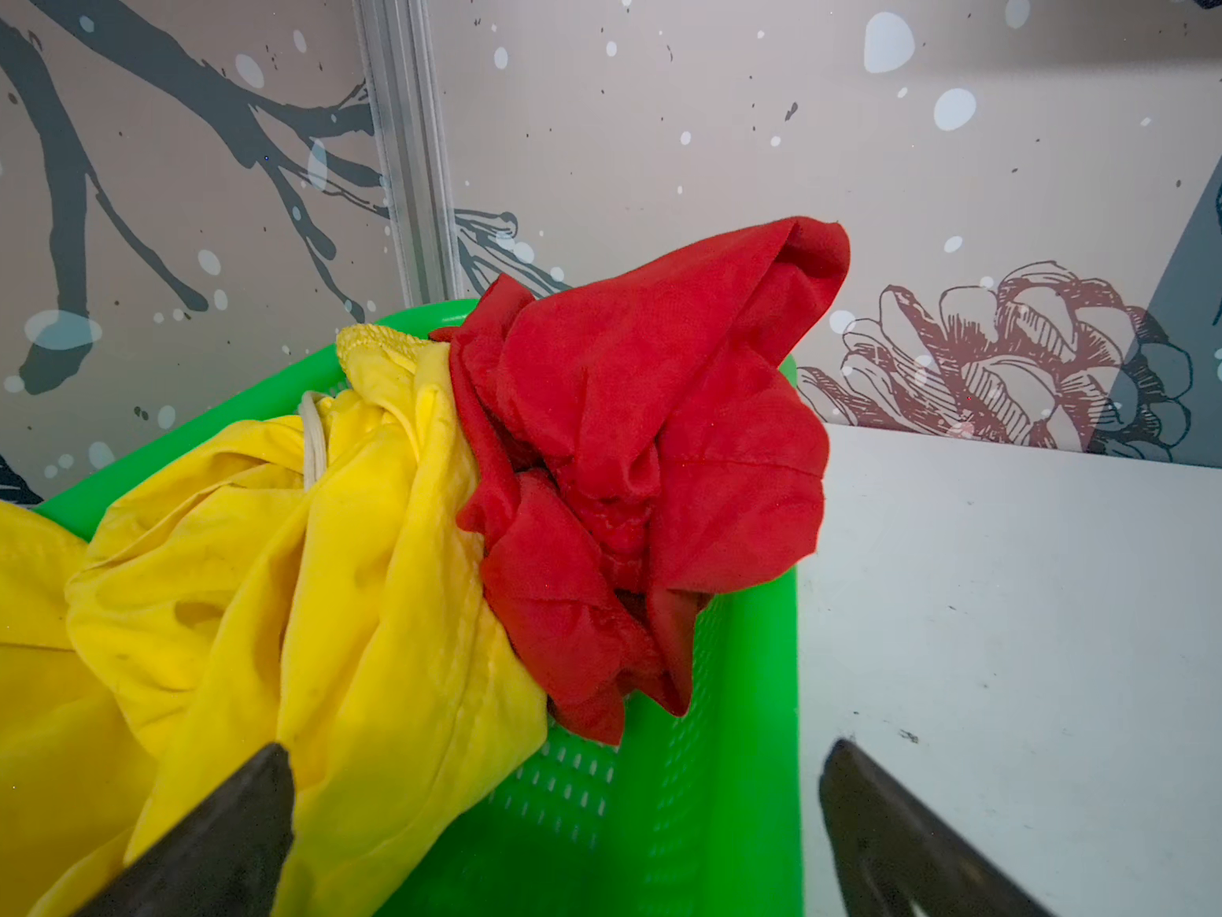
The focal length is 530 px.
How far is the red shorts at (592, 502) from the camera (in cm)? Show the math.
Real size: about 11.3 cm
Edges: (464, 529), (828, 455)
Apparent size = sqrt((828 - 464)^2 + (529 - 455)^2) = 371 px
Distance = focal length * real size / apparent size = 530 * 11.3 / 371 = 16.1 cm
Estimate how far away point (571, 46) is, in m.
0.402
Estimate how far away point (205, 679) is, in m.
0.138
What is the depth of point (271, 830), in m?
0.087
